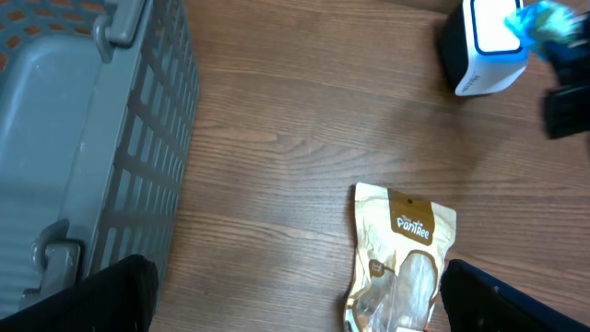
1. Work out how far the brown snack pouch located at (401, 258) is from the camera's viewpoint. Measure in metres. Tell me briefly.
Around 0.360 metres.
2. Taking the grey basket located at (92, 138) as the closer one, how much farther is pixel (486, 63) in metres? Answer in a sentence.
It's 0.241 metres deeper.
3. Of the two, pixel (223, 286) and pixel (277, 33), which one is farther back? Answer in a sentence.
I think pixel (277, 33).
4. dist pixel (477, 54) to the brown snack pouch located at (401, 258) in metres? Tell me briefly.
Straight line: 0.283 metres.
